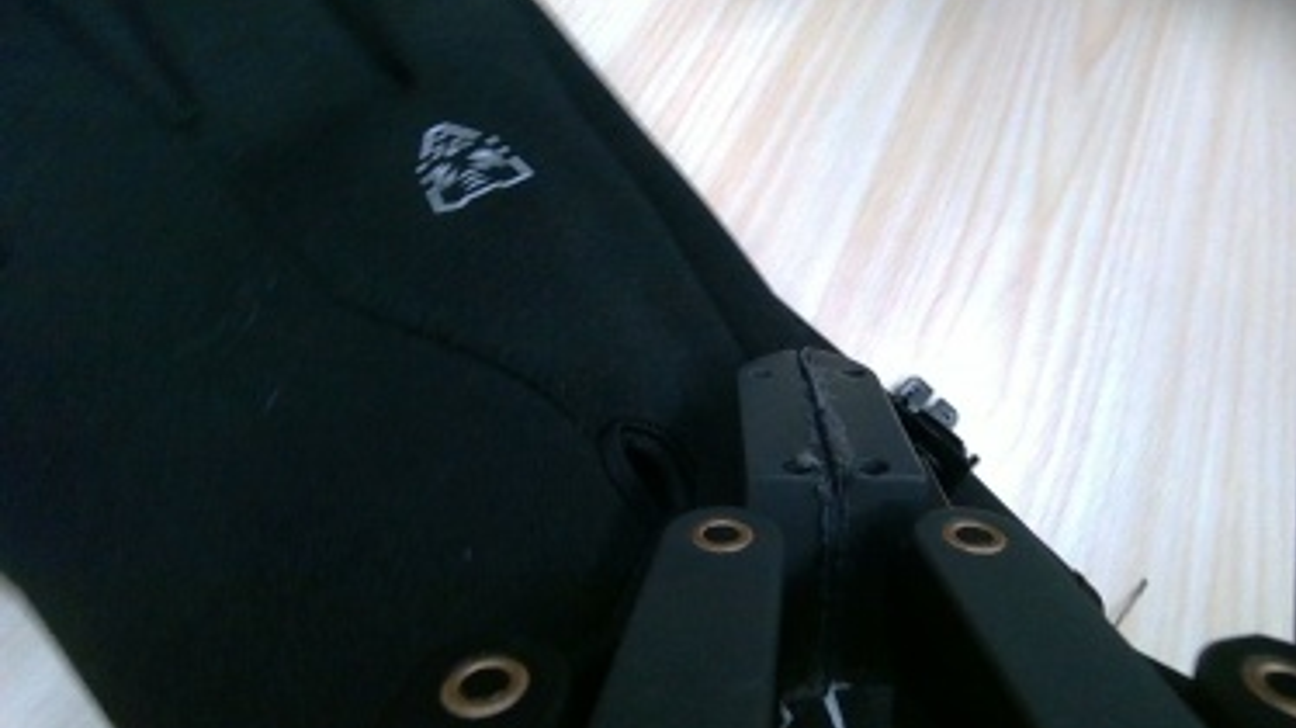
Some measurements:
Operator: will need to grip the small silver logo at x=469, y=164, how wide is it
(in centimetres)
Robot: roughly 1.5 cm
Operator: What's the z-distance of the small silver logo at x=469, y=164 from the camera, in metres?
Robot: 0.123 m from the camera.
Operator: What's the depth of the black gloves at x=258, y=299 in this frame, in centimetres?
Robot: Approximately 9.9 cm.
